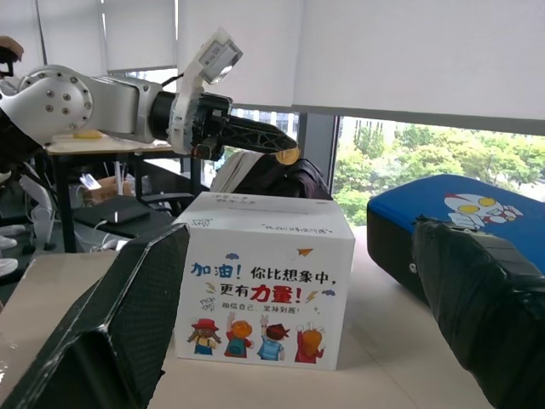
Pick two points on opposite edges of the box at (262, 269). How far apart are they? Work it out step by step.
True size ≈ 17.2 cm
Opposite edges: (256, 363), (268, 196)
Size in the image = √((268 − 256)² + (363 − 196)²) = 167 px
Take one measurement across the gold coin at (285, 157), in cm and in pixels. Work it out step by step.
True size ≈ 2.7 cm
Opposite edges: (277, 159), (299, 154)
Size in the image = √((299 − 277)² + (159 − 154)²) = 23 px
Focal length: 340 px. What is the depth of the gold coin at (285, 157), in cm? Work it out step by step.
Distance = focal length × true size / size in the image = 340 × 2.7 / 23 = 39.9 cm
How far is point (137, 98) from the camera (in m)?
0.339
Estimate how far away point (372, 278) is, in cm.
50.2
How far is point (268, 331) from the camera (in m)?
0.321
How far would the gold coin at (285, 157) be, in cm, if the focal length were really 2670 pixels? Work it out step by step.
Distance = focal length × true size / size in the image = 2670 × 2.7 / 23 = 313.4 cm
